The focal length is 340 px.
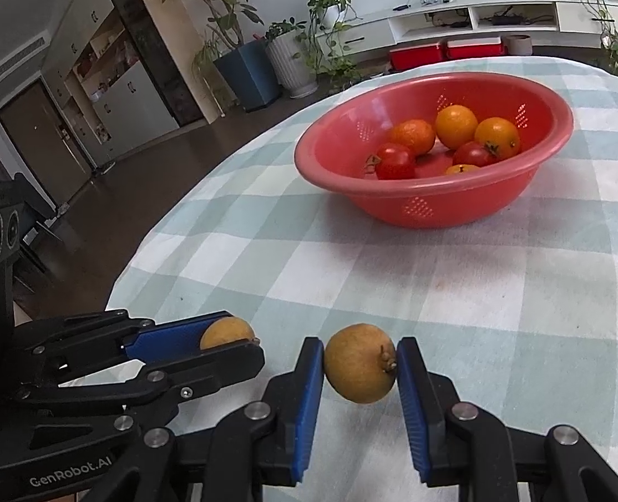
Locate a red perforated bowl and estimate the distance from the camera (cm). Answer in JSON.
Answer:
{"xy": [423, 208], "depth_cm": 17.8}

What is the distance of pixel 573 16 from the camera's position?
40.36 inches

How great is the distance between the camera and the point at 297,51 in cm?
208.8

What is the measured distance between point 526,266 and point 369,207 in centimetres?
10.1

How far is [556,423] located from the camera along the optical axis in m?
0.100

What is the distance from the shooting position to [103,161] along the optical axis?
183.09 inches

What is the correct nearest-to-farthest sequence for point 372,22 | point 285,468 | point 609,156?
1. point 285,468
2. point 609,156
3. point 372,22

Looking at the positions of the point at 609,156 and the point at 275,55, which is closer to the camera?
the point at 609,156

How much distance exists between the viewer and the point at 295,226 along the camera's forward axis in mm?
278

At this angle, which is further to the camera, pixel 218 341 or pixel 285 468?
pixel 218 341

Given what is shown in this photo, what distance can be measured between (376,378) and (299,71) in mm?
2465

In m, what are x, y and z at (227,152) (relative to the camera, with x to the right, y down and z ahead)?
(-0.543, -0.637, 2.125)

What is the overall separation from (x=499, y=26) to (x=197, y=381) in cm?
214.0

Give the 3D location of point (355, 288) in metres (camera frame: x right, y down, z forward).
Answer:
(0.028, 0.023, 0.205)

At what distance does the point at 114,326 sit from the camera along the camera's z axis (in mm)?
155

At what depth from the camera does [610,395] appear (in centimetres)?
9.3

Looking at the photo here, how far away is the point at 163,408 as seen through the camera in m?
0.106

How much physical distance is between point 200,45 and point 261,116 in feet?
3.850

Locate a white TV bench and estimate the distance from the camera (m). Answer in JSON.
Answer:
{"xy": [496, 18], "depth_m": 1.446}
